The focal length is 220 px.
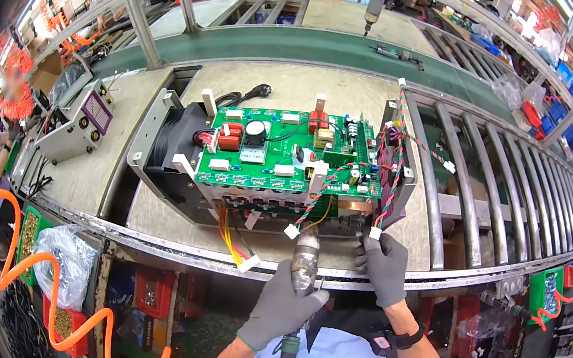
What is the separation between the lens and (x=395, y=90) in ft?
2.050

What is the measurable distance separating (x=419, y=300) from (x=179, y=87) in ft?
5.581

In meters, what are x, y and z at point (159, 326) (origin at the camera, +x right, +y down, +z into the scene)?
(-0.513, 0.565, 0.619)

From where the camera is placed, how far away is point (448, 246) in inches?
36.12

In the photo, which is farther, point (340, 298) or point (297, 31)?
point (297, 31)

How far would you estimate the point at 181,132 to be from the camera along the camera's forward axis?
278 millimetres

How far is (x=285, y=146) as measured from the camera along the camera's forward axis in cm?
28.5

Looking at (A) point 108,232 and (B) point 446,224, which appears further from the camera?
(B) point 446,224

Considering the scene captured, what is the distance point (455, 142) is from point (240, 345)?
2.563 feet

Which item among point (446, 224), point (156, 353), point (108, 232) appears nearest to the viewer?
point (108, 232)

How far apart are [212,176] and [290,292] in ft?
0.623

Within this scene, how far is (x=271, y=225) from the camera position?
0.399m

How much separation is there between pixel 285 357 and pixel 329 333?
246 millimetres

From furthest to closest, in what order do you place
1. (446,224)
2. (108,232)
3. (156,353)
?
(446,224) → (156,353) → (108,232)

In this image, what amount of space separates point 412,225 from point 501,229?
392 mm

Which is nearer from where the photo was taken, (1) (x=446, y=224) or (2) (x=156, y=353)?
(2) (x=156, y=353)

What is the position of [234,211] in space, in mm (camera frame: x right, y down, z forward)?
(-92, 56, 384)

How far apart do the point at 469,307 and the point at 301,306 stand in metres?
0.901

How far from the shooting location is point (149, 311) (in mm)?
593

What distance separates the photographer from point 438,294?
2.642 ft

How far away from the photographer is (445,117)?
0.623 metres

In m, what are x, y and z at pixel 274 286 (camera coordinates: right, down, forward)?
(-0.019, 0.155, 0.295)

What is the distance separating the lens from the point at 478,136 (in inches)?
23.37
